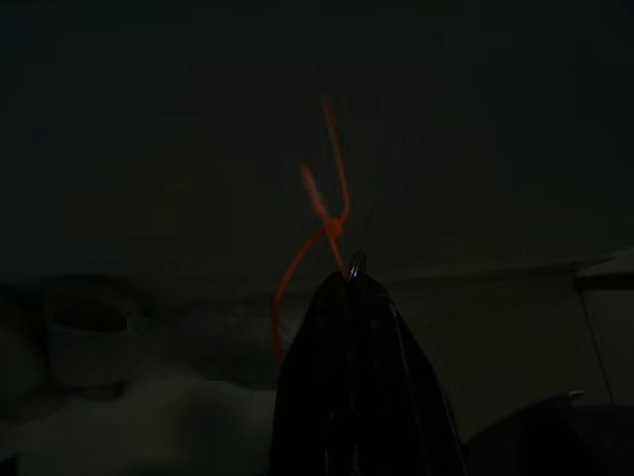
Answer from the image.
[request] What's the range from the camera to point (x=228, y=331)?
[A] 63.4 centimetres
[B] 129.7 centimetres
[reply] A
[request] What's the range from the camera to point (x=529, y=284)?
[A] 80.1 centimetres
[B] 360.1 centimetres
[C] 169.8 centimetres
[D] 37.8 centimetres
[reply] A
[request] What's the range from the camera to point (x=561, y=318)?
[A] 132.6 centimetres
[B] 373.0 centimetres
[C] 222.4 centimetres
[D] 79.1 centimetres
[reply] D
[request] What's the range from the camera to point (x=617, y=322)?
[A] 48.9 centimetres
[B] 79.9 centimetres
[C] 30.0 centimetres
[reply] B
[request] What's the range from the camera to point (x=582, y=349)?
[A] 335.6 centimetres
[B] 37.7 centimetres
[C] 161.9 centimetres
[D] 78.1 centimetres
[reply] D
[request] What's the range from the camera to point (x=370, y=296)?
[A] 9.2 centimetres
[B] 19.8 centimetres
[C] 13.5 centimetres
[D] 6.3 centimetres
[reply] A
